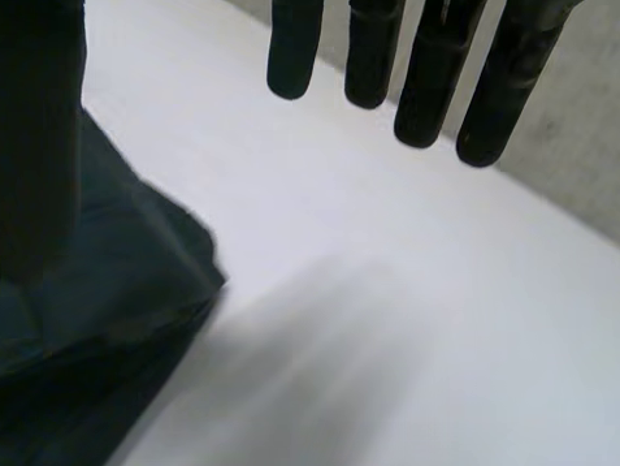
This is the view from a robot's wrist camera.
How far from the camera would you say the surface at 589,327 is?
Approximately 47.8 cm.

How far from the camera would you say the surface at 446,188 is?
Approximately 58.0 cm.

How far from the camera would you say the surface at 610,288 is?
Approximately 54.0 cm.

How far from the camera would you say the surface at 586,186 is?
Approximately 61.6 cm.

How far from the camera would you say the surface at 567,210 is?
Approximately 63.4 cm.

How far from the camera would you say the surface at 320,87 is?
Approximately 66.6 cm.

